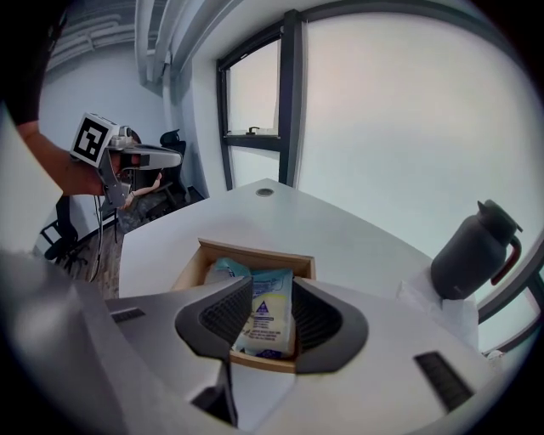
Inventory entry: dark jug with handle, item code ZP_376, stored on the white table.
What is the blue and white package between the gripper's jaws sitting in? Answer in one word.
Box
Who is nearer to the camera, the point at (265, 310) or the point at (256, 252)? Tell me briefly.
The point at (265, 310), it seems.
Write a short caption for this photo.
A gripper reaches for a blue and white package on a white table near frosted windows.
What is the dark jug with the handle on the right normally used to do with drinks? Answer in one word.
Pouring
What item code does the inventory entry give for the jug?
ZP_376
